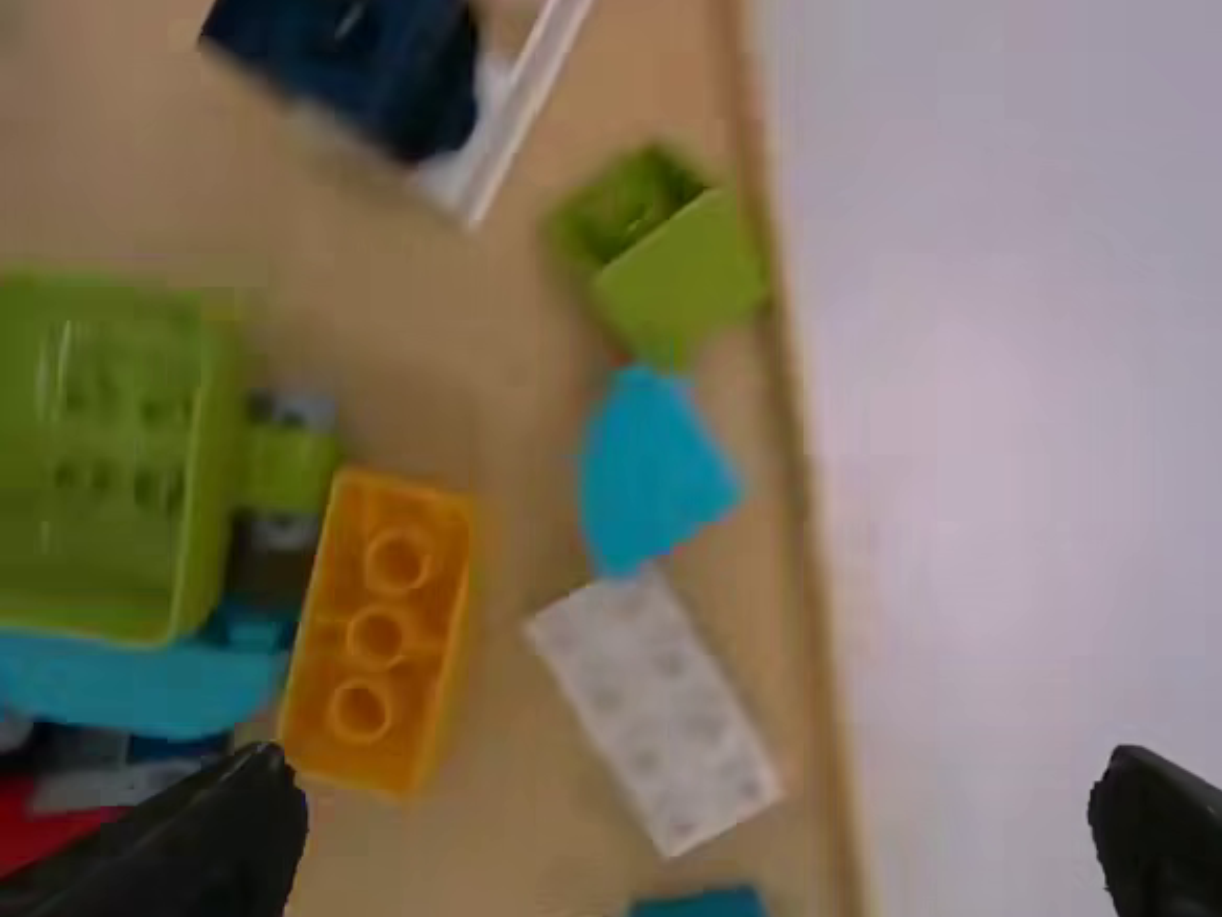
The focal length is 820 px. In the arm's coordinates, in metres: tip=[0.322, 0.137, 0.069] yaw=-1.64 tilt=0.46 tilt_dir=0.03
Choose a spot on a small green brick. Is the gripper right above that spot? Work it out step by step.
Small green brick: pixel (681, 279)
Where the gripper would land: (709, 647)
Offset right in the image ≈ -0.004 m
Offset up in the image ≈ 0.079 m
Image right, in the arm's axes = (cos(yaw), sin(yaw)) = (cos(-1.64), sin(-1.64)) = (-0.069, -0.998)
Image up, in the arm's axes = (-sin(yaw), cos(yaw)) = (0.998, -0.069)
Move = offset right × image right + offset up × image up = -0.004 × (-0.069, -0.998) + 0.079 × (0.998, -0.069) = (0.079, -0.001) m
New position = tip + move = (0.322, 0.137) + (0.079, -0.001) = (0.401, 0.136) m
Distance to move = √(0.079² + (-0.001)²) = 0.079 m
Lined up (within 0.02 m)? 0.079 ≥ 0.02, so no
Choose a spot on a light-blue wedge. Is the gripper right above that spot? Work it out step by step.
Light-blue wedge: pixel (653, 467)
Where the gripper would land: (709, 647)
Offset right in the image ≈ -0.010 m
Offset up in the image ≈ 0.040 m
Image right, in the arm's axes = (cos(yaw), sin(yaw)) = (cos(-1.64), sin(-1.64)) = (-0.069, -0.998)
Image up, in the arm's axes = (-sin(yaw), cos(yaw)) = (0.998, -0.069)
Move = offset right × image right + offset up × image up = -0.010 × (-0.069, -0.998) + 0.040 × (0.998, -0.069) = (0.041, 0.007) m
New position = tip + move = (0.322, 0.137) + (0.041, 0.007) = (0.363, 0.144) m
Distance to move = √(0.041² + 0.007²) = 0.042 m
Lined up (within 0.02 m)? 0.042 ≥ 0.02, so no
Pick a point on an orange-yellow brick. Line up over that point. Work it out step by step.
Orange-yellow brick: pixel (379, 633)
Where the gripper would land: (709, 647)
Offset right in the image ≈ -0.068 m
Offset up in the image ≈ 0.006 m
Image right, in the arm's axes = (cos(yaw), sin(yaw)) = (cos(-1.64), sin(-1.64)) = (-0.069, -0.998)
Image up, in the arm's axes = (-sin(yaw), cos(yaw)) = (0.998, -0.069)
Move = offset right × image right + offset up × image up = -0.068 × (-0.069, -0.998) + 0.006 × (0.998, -0.069) = (0.011, 0.067) m
New position = tip + move = (0.322, 0.137) + (0.011, 0.067) = (0.333, 0.204) m
Distance to move = √(0.011² + 0.067²) = 0.068 m
Already lined up (within 0.02 m)? 0.068 ≥ 0.02, so no
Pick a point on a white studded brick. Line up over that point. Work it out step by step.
White studded brick: pixel (653, 708)
Where the gripper would land: (709, 647)
Offset right in the image ≈ -0.012 m
Offset up in the image ≈ -0.014 m
Image right, in the arm's axes = (cos(yaw), sin(yaw)) = (cos(-1.64), sin(-1.64)) = (-0.069, -0.998)
Image up, in the arm's axes = (-sin(yaw), cos(yaw)) = (0.998, -0.069)
Move = offset right × image right + offset up × image up = -0.012 × (-0.069, -0.998) + (-0.014) × (0.998, -0.069) = (-0.013, 0.013) m
New position = tip + move = (0.322, 0.137) + (-0.013, 0.013) = (0.309, 0.150) m
Distance to move = √((-0.013)² + 0.013²) = 0.018 m
Already lined up (within 0.02 m)? 0.018 < 0.02, so yes
